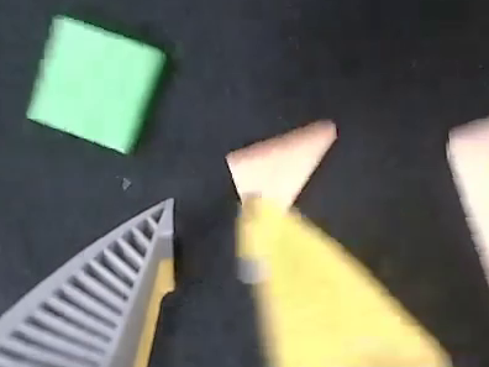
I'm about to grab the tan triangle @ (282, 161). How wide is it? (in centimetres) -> 2.0 cm
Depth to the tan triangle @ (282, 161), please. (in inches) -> 6.9 in
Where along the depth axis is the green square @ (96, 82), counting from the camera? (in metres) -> 0.170 m
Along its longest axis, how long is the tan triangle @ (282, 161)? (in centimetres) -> 2.9 cm
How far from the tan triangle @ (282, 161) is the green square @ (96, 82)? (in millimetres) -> 62 mm
